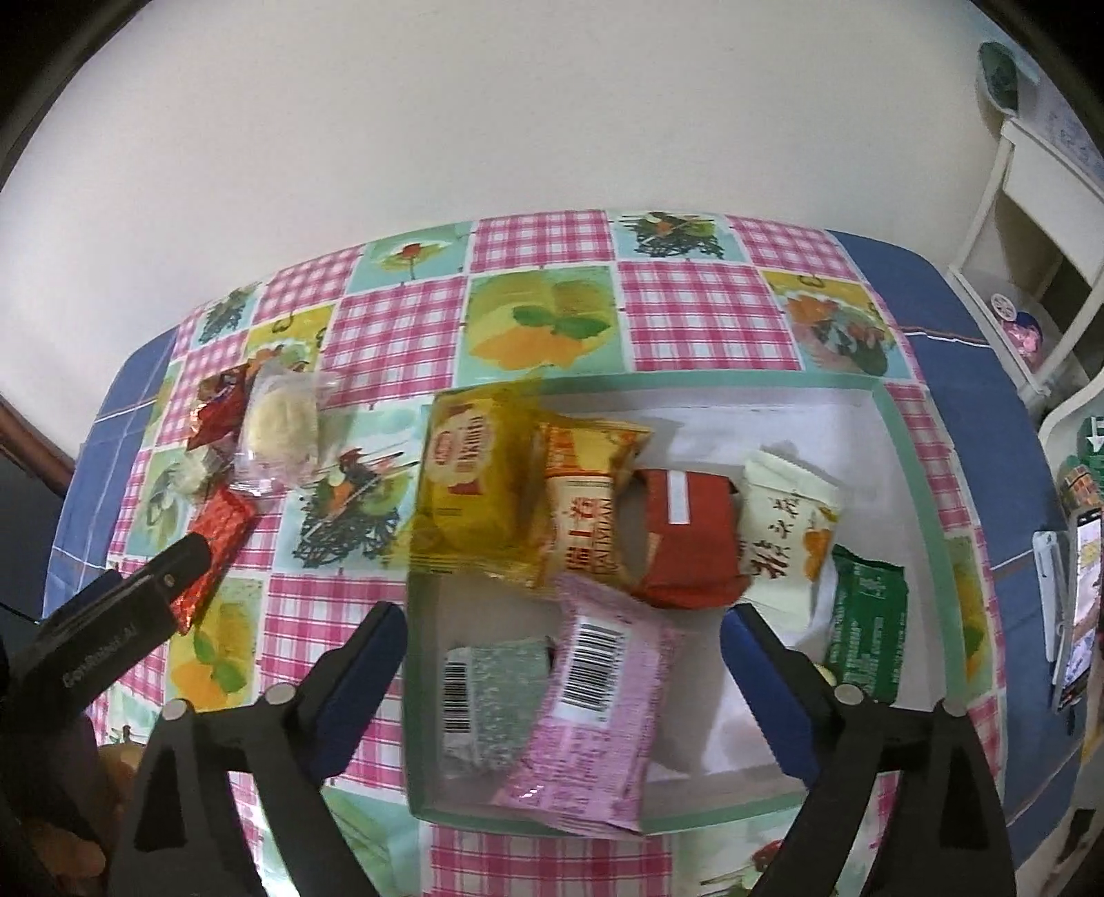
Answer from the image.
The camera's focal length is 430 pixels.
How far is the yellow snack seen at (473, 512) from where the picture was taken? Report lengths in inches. 6.8
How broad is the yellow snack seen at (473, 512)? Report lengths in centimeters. 5.3
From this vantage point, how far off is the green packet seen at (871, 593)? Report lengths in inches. 6.5
